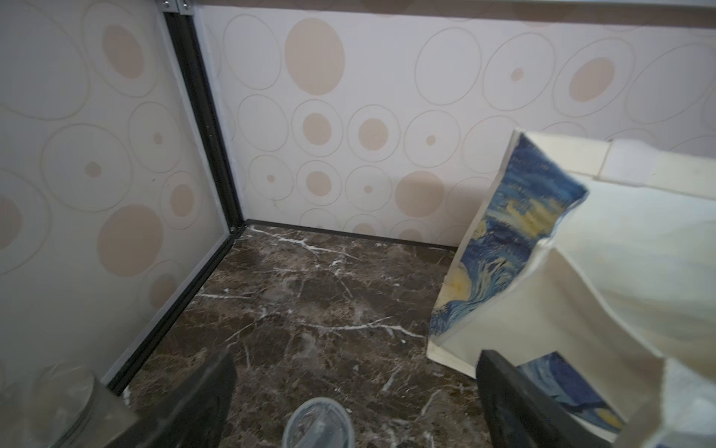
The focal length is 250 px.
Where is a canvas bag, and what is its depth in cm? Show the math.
Pixel: (530, 308)
Edges: (569, 363), (622, 142)
Span in pixels = sqrt((622 - 569)**2 + (363 - 142)**2) = 227 px
True span ~ 18.6 cm
Distance from the camera = focal length * true span / span in pixels = 250 * 18.6 / 227 = 20.5 cm
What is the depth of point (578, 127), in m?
0.435
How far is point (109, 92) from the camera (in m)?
0.331
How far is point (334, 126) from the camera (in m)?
0.487
